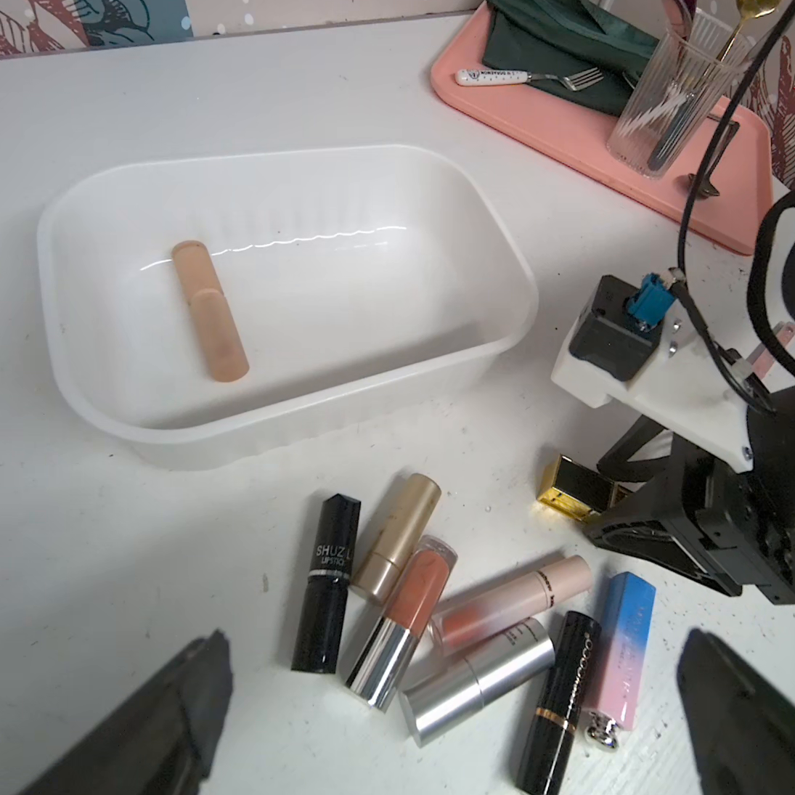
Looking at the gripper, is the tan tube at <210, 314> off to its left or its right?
left
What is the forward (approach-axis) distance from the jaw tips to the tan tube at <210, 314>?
0.206 metres
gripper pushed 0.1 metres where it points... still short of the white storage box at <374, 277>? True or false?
true
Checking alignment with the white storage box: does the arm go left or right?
left
